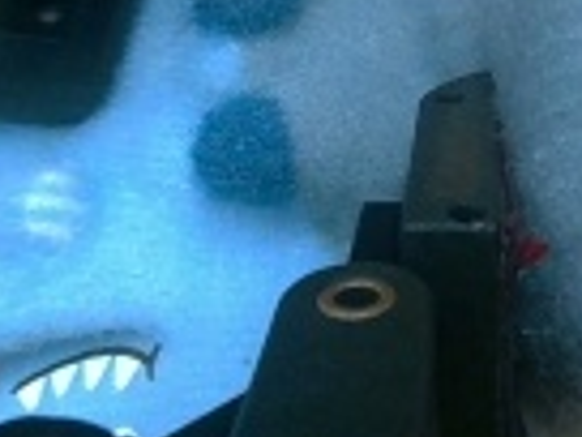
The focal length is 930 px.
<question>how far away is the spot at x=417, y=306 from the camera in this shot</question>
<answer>About 0.066 m.</answer>
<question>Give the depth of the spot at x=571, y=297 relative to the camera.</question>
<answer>About 0.074 m.</answer>
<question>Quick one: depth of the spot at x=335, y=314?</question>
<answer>About 0.067 m.</answer>
